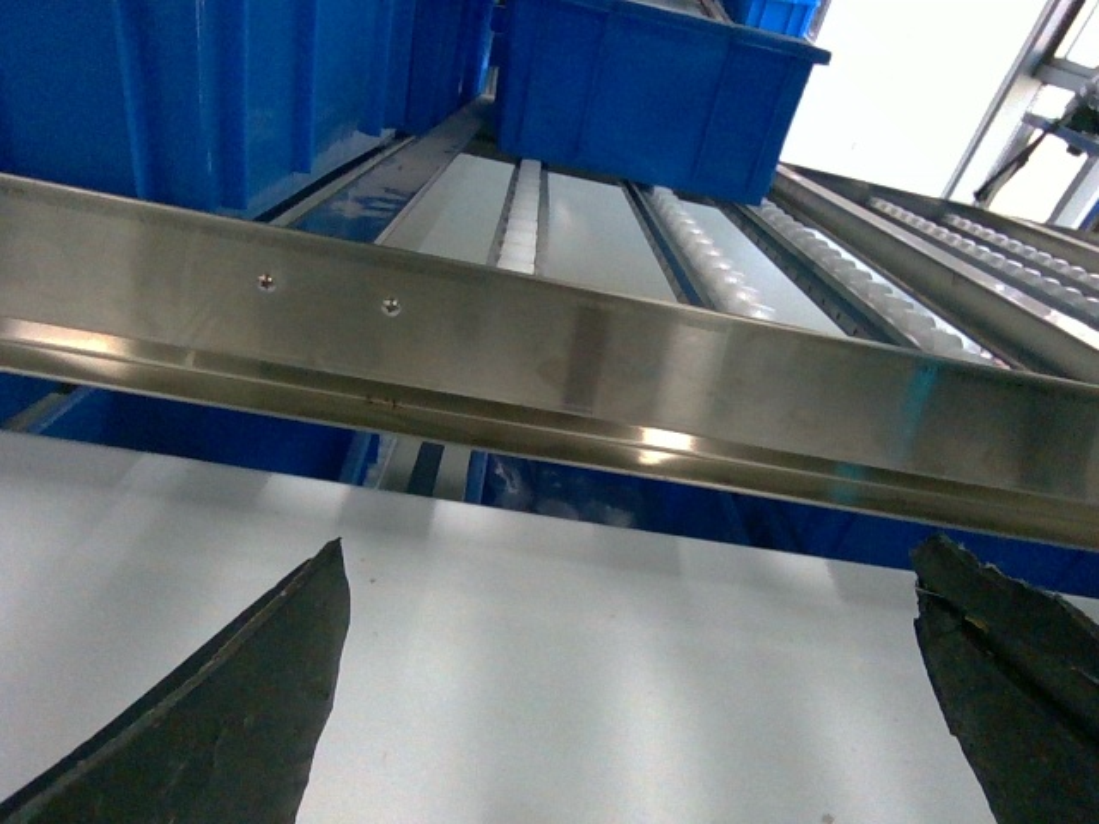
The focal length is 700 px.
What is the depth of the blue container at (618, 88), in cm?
76.0
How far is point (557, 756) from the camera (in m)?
0.326
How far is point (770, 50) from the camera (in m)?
0.718
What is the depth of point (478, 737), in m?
0.326
